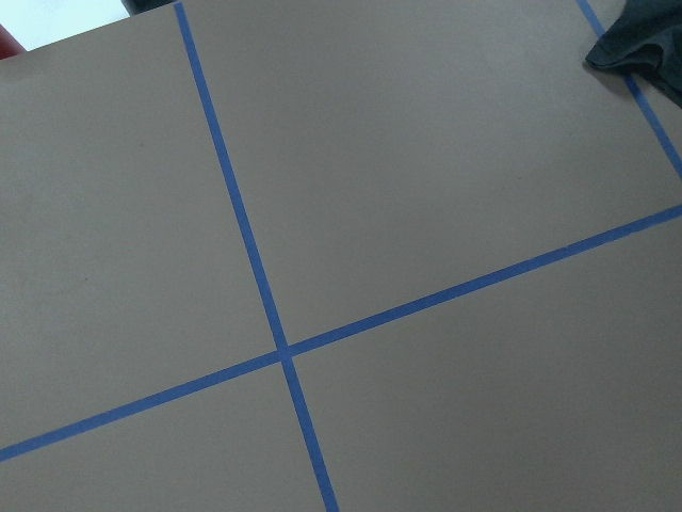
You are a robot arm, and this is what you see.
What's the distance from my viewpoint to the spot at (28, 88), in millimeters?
about 522 millimeters
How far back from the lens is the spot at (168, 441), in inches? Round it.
about 17 inches
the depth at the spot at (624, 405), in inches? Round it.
about 16 inches
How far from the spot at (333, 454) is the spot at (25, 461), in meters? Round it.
about 0.27 meters
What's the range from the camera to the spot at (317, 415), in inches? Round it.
about 17 inches
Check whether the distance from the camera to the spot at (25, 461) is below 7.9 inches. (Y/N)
N
